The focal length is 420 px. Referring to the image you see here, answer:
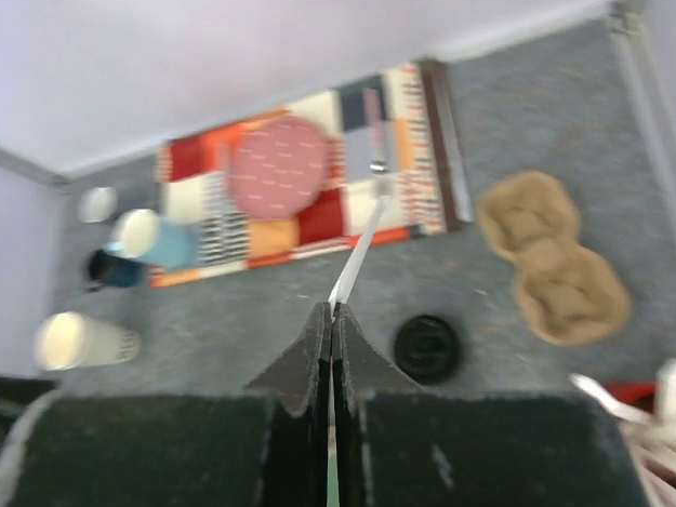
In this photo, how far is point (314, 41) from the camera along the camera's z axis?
66.7 cm

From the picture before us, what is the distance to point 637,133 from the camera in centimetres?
54.8

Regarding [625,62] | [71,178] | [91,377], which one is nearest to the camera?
[625,62]

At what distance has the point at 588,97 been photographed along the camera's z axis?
1.914 feet

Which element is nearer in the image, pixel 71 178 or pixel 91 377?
pixel 91 377

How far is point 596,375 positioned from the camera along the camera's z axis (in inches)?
19.47

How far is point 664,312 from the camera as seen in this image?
0.486m

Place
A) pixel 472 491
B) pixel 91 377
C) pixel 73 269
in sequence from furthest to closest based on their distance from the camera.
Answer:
pixel 73 269 → pixel 91 377 → pixel 472 491

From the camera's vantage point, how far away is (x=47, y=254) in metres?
0.981

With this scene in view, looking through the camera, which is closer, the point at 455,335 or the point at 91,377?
the point at 455,335

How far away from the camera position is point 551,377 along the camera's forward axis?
512 mm

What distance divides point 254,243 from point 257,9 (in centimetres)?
35.8

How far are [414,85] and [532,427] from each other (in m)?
0.728

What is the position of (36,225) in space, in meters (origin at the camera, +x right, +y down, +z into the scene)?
(-0.696, -0.065, 0.967)

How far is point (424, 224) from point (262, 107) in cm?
40.2

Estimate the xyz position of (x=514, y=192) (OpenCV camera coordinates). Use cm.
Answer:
(22.7, -7.8, 54.1)

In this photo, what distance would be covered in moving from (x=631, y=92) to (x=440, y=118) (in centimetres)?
25.4

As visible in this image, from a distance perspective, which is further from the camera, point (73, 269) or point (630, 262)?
point (73, 269)

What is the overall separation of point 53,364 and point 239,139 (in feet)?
1.600

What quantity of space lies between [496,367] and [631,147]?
33.7 cm

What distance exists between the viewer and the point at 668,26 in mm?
538

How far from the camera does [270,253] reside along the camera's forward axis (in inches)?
27.77

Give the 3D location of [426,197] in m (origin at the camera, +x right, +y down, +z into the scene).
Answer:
(0.133, -0.084, 0.632)
